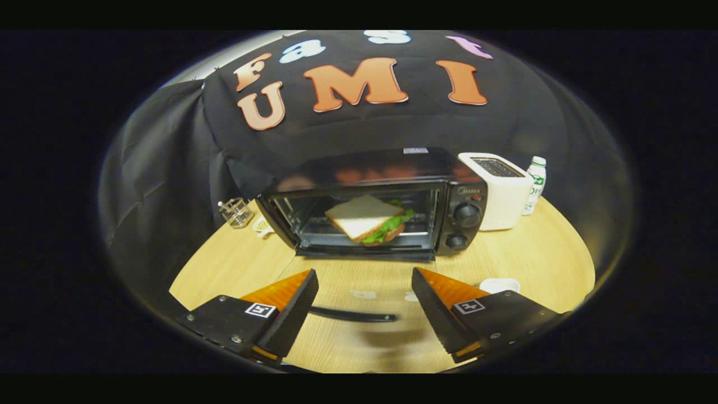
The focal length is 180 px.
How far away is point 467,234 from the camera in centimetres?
25.2

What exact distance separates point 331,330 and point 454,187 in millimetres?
314

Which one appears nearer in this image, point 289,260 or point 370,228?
point 370,228

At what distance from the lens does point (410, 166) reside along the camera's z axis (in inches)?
10.81

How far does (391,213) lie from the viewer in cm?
30.6

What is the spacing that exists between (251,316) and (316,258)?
13.23 inches

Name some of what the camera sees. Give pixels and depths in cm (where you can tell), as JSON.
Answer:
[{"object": "round wooden table", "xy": [538, 264]}, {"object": "white pop-up toaster", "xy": [500, 191], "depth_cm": 26.0}, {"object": "glass jar", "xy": [235, 212]}, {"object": "black toaster oven", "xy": [387, 202]}, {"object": "small white bottle", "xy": [535, 184]}]

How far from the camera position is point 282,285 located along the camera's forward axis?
0.364 feet

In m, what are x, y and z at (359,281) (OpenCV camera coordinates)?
(-0.009, 0.153, 0.317)

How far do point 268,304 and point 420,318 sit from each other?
0.251 metres

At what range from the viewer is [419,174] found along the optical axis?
0.784 ft

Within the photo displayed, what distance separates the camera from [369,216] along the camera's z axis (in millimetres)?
312

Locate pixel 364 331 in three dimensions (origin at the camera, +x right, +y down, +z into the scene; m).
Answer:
(0.001, 0.225, 0.234)

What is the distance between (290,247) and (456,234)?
0.338m

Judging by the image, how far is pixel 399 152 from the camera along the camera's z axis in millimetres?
369

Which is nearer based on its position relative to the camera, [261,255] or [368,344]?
[368,344]

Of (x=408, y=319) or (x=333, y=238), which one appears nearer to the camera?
(x=408, y=319)

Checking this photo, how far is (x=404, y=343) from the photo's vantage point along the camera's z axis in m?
0.202
